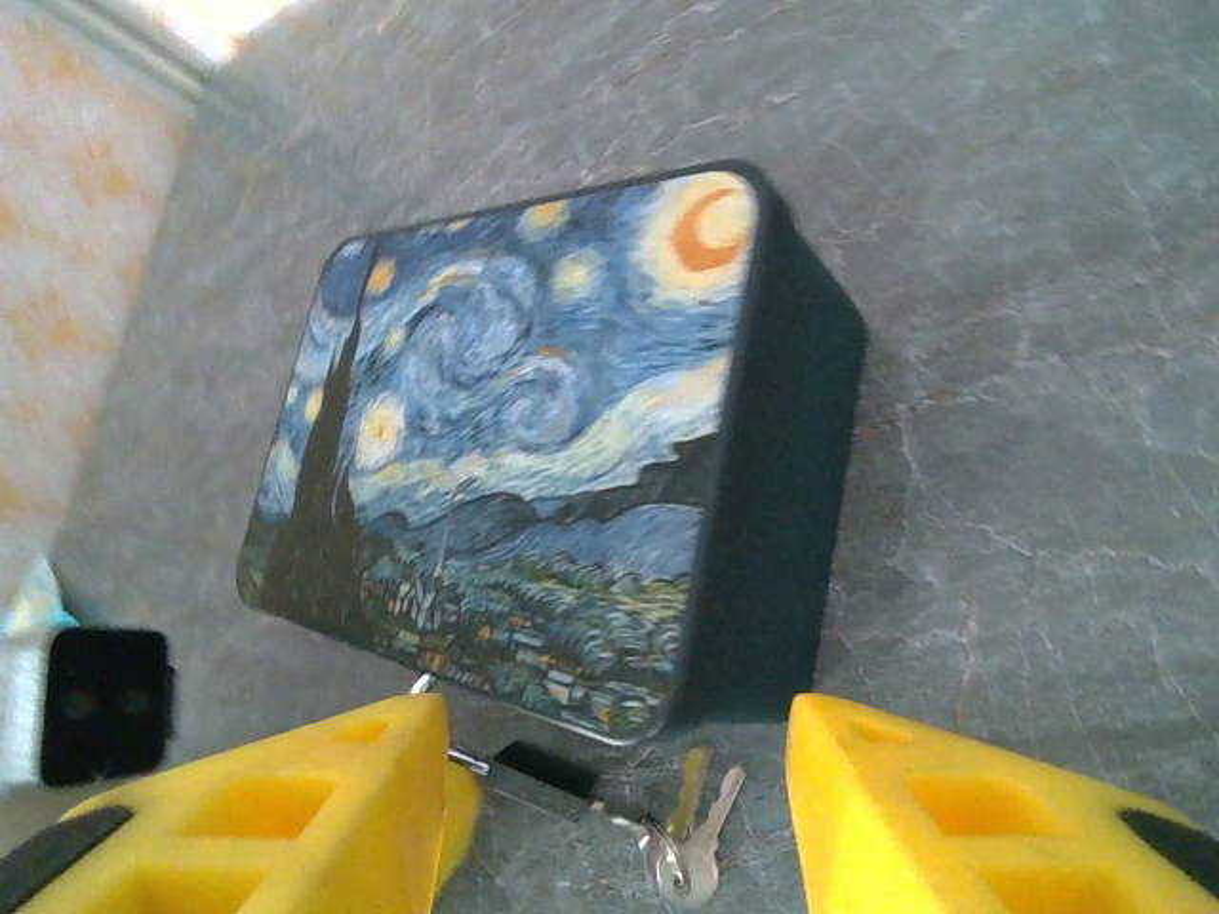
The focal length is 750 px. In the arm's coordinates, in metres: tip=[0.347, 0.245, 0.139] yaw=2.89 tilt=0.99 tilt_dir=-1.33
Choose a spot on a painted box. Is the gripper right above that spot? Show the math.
Painted box: at (553, 486)
Spot straight below the gripper: (902, 733)
Error right in the image ~ -0.049 m
Error up in the image ~ 0.054 m
Image right, in the arm's axes = (cos(yaw), sin(yaw)) = (cos(2.89), sin(2.89)) = (-0.969, 0.249)
Image up, in the arm's axes = (-sin(yaw), cos(yaw)) = (-0.249, -0.969)
Move = error right * image right + error up * image up = -0.049 * (-0.969, 0.249) + 0.054 * (-0.249, -0.969) = (0.034, -0.065) m
Goal = tip + move = (0.347, 0.245) + (0.034, -0.065) = (0.381, 0.180) m
Distance to move = sqrt(0.034**2 + (-0.065)**2) = 0.073 m
Lined up (within 0.02 m)? 0.073 >= 0.02, so no
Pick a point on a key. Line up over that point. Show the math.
Key: at (699, 861)
Spot straight below the gripper: (902, 733)
Error right in the image ~ -0.060 m
Error up in the image ~ -0.032 m
Image right, in the arm's axes = (cos(yaw), sin(yaw)) = (cos(2.89), sin(2.89)) = (-0.969, 0.249)
Image up, in the arm's axes = (-sin(yaw), cos(yaw)) = (-0.249, -0.969)
Move = error right * image right + error up * image up = -0.060 * (-0.969, 0.249) + (-0.032) * (-0.249, -0.969) = (0.066, 0.016) m
Goal = tip + move = (0.347, 0.245) + (0.066, 0.016) = (0.413, 0.261) m
Distance to move = sqrt(0.066**2 + 0.016**2) = 0.068 m
Already lined up (within 0.02 m)? 0.068 >= 0.02, so no
